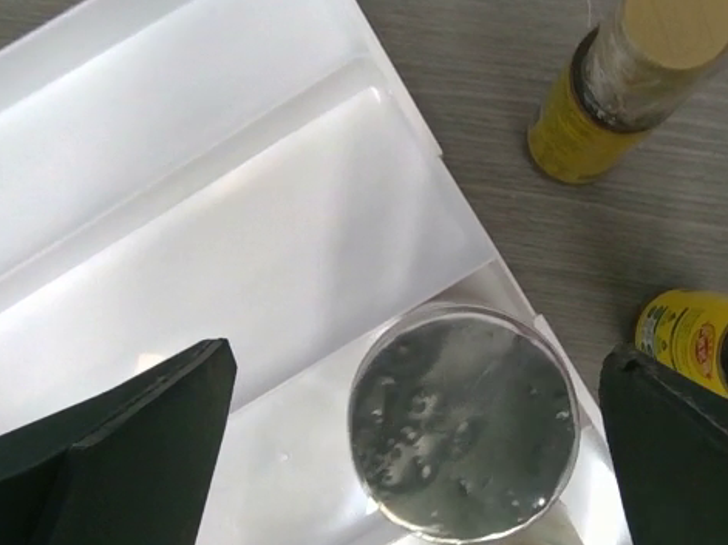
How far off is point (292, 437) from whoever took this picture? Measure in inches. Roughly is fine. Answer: approximately 12 inches
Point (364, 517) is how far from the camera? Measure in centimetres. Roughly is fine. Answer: approximately 31 centimetres
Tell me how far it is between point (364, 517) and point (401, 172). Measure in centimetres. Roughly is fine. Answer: approximately 16 centimetres
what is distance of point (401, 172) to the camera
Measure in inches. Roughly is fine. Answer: approximately 12 inches
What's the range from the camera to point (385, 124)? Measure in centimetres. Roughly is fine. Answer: approximately 31 centimetres
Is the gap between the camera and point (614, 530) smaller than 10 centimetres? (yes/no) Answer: no
